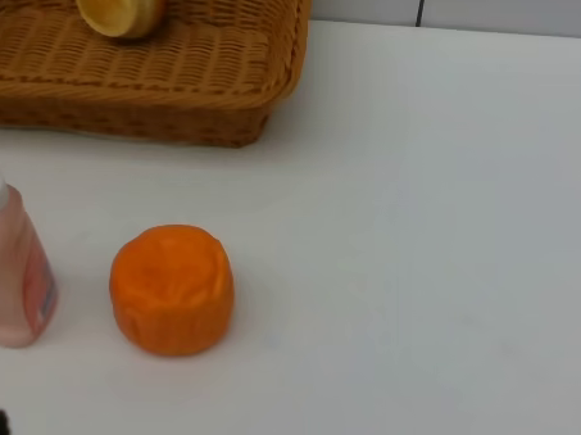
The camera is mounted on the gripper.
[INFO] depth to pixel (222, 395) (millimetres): 409
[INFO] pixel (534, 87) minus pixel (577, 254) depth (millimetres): 117
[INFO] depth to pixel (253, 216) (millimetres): 502
